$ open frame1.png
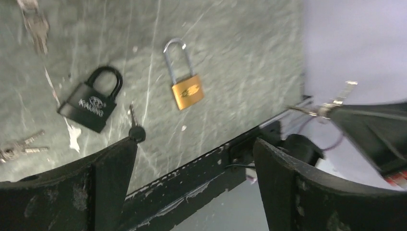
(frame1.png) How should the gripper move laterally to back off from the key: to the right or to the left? right
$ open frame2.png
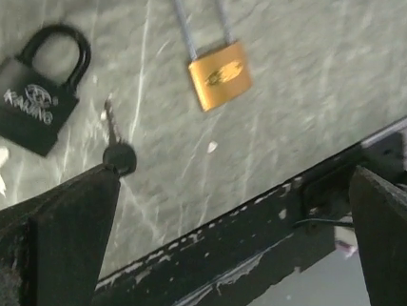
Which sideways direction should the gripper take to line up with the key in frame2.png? left
